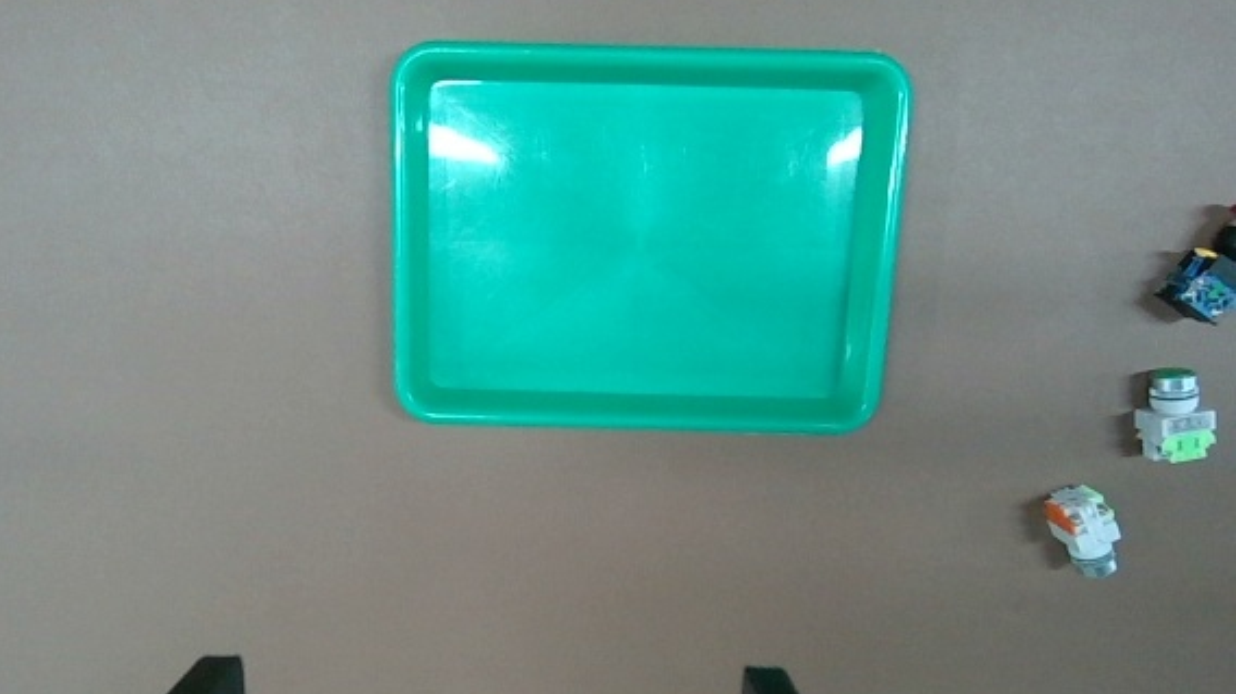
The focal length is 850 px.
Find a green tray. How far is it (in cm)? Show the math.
Location: (414, 233)
Edges: (395, 232), (898, 244)
Apparent size = sqrt((898 - 395)^2 + (244 - 232)^2) = 503 px
Physical size ≈ 33.8 cm
Distance = focal length * physical size / apparent size = 850 * 33.8 / 503 = 57.1 cm
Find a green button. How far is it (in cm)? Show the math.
Location: (1080, 529)
Edges: (1060, 490), (1113, 570)
Apparent size = sqrt((1113 - 1060)^2 + (570 - 490)^2) = 96 px
Physical size ≈ 7.0 cm
Distance = focal length * physical size / apparent size = 850 * 7.0 / 96 = 62.0 cm
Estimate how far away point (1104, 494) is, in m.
0.630
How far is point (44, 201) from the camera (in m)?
0.587
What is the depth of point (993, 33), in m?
0.557
